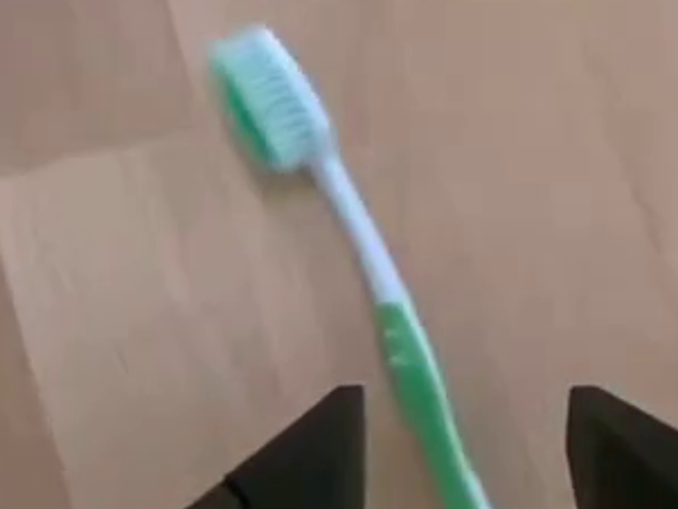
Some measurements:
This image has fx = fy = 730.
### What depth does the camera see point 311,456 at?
0.078 m.

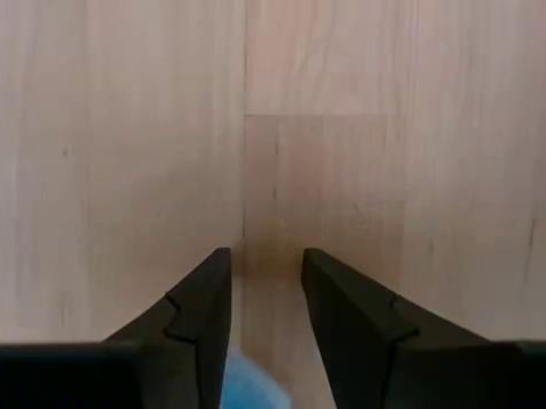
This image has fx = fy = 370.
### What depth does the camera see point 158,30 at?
0.093 m.

